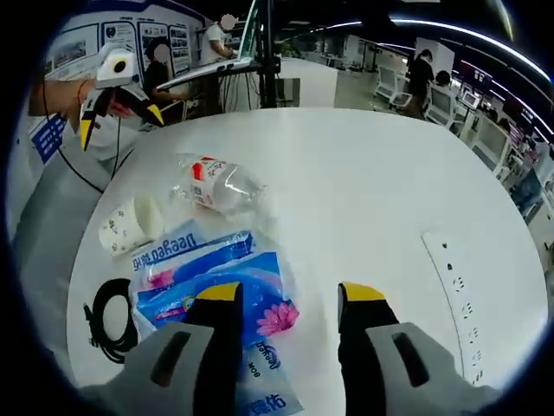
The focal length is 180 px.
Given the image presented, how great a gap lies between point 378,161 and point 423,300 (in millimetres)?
248

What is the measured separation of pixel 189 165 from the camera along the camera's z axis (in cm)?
20.2

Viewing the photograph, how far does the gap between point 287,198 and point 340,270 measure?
0.11 meters

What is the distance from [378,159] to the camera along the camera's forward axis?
307mm

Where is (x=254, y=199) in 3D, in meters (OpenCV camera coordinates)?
(-0.033, -0.003, 0.186)

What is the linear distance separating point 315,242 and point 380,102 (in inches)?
143.25

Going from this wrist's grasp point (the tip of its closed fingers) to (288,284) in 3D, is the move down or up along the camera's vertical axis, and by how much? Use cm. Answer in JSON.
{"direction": "down", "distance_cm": 2.3}

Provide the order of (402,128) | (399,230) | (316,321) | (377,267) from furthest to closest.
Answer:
(402,128), (399,230), (377,267), (316,321)

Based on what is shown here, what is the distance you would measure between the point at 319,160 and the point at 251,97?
5.557 ft

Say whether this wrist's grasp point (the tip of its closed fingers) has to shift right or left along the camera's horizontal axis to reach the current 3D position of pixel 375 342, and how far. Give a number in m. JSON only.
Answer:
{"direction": "right", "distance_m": 0.021}

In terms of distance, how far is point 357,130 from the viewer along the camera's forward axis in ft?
1.28

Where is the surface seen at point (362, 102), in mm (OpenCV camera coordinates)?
(1377, -1803, 2750)

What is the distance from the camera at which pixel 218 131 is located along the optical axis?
38.6cm

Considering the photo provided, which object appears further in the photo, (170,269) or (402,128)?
(402,128)

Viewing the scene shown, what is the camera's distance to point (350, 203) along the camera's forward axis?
0.23 meters

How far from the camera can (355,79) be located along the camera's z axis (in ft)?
12.37

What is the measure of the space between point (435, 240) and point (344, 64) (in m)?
5.57

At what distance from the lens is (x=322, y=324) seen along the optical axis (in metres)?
0.13

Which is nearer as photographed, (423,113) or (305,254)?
(305,254)

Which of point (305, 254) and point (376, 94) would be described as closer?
point (305, 254)

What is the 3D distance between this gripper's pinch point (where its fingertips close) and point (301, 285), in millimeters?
42

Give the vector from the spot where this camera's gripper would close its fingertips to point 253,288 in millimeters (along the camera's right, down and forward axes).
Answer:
(-38, 15, 10)

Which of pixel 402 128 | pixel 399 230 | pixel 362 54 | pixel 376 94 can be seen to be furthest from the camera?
pixel 362 54

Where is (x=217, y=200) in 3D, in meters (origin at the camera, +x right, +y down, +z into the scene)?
(-0.076, -0.002, 0.193)

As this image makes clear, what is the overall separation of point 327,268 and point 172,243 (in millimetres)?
165

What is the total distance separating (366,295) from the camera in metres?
0.08

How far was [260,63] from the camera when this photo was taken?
1.453 feet
